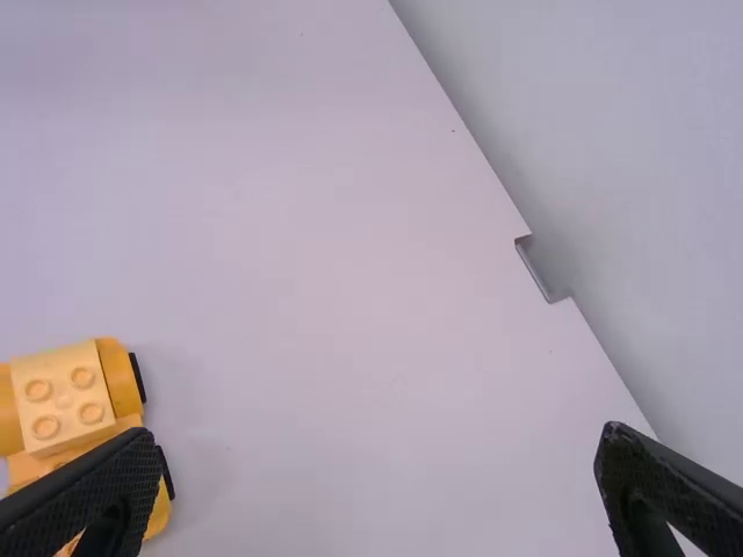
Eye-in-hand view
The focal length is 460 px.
In a straight line, how far is the block located at x=63, y=400 from the fingertips in cm? No need to be exact. Digits only. 16
